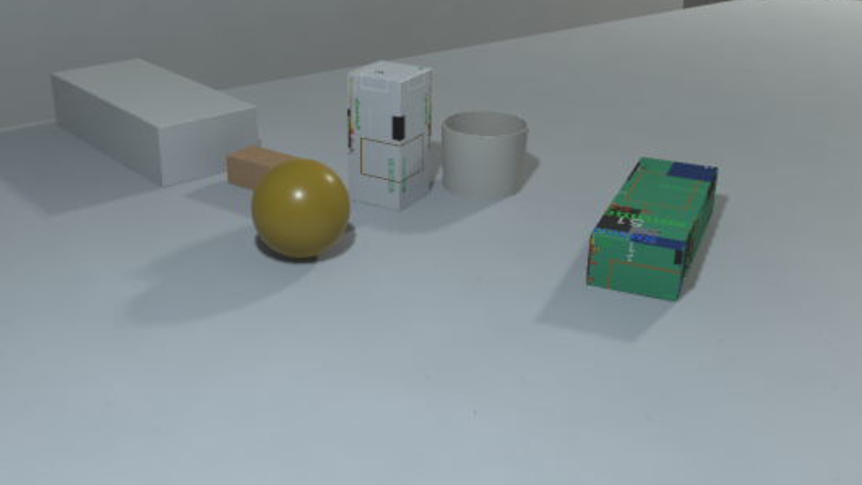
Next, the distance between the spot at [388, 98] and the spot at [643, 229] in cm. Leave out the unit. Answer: 20.6
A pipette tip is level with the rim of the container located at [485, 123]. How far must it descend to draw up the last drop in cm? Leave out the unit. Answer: 4.5
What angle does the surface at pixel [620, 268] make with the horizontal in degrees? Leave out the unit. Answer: 90
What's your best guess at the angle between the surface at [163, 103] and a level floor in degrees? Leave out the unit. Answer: 0
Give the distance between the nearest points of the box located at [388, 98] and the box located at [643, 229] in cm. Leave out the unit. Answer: 15.1
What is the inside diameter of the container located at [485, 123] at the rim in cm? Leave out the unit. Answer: 6.5
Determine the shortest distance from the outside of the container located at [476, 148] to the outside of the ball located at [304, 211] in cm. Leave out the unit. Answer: 12.2
